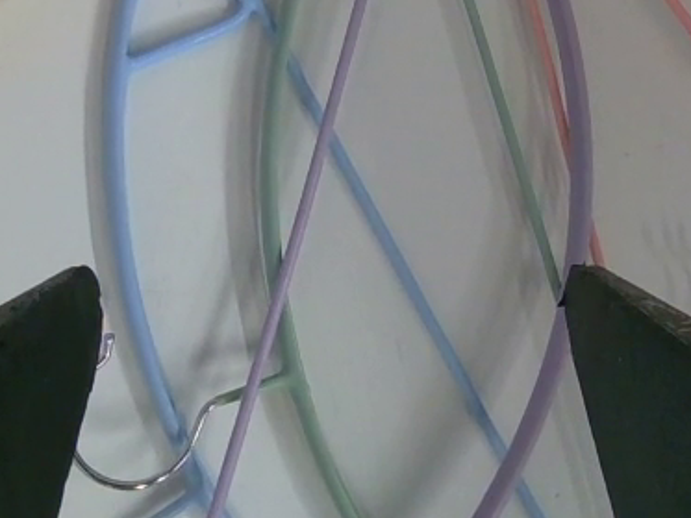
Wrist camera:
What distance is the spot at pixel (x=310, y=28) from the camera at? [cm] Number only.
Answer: 32.3
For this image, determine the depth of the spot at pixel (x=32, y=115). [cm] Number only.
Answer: 29.8
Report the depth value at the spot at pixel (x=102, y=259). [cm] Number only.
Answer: 30.3
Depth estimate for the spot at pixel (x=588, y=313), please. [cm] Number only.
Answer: 13.8
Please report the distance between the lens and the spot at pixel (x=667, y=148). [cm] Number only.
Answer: 35.5
